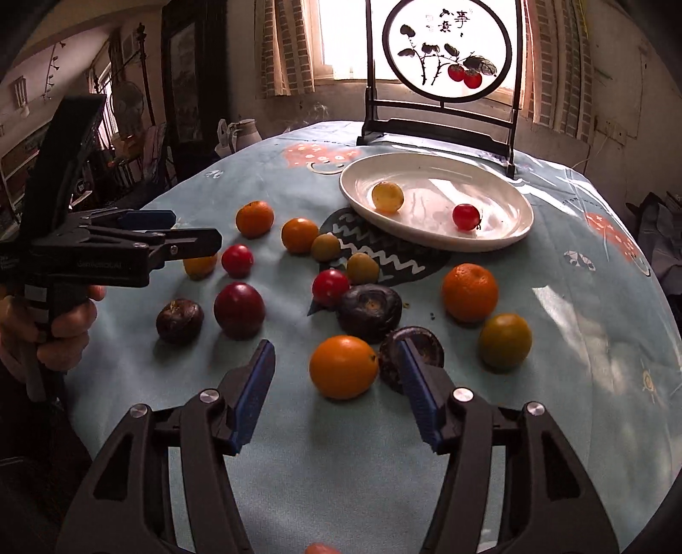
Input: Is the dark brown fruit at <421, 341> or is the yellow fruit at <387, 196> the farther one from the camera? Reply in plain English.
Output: It's the yellow fruit.
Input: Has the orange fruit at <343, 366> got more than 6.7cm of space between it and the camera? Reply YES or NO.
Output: YES
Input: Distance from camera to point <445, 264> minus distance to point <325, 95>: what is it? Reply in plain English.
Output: Roughly -87.0cm.
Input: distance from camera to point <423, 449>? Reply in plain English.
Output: Point <423, 449> sits about 12.0cm away.
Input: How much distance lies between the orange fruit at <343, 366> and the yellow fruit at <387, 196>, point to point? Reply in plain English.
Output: Around 20.4cm.
